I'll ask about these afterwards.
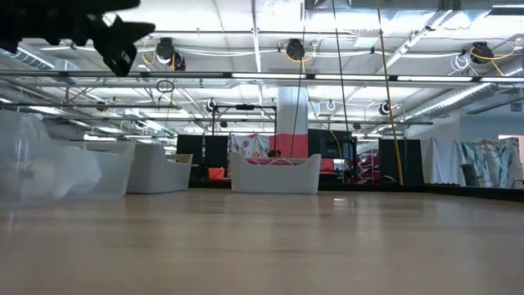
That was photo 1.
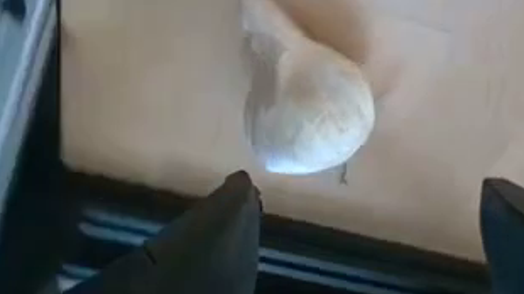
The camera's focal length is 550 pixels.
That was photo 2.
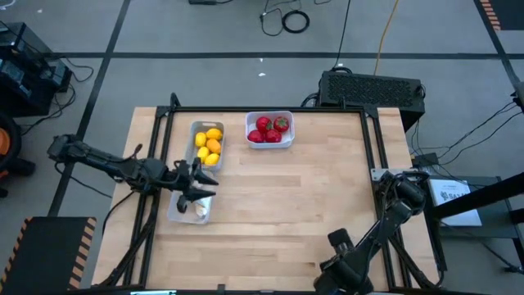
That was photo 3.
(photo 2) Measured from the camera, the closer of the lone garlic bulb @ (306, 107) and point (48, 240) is the lone garlic bulb @ (306, 107).
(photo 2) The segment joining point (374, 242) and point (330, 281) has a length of 3.0 centimeters.
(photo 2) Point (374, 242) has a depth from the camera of 27.9 centimeters.
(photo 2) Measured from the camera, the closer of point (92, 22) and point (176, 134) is point (92, 22).
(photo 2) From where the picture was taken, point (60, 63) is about 22.0 centimeters away.
